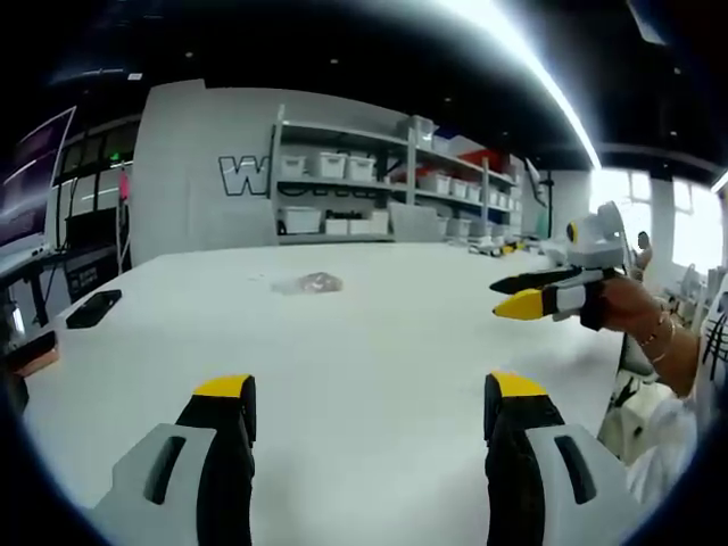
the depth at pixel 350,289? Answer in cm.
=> 46 centimeters
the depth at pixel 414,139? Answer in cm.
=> 267 centimeters
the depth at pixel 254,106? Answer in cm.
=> 222 centimeters
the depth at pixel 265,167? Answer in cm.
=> 253 centimeters
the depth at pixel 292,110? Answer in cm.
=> 248 centimeters
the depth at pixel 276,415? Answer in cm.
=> 14 centimeters
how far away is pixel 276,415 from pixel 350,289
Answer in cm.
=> 33 centimeters
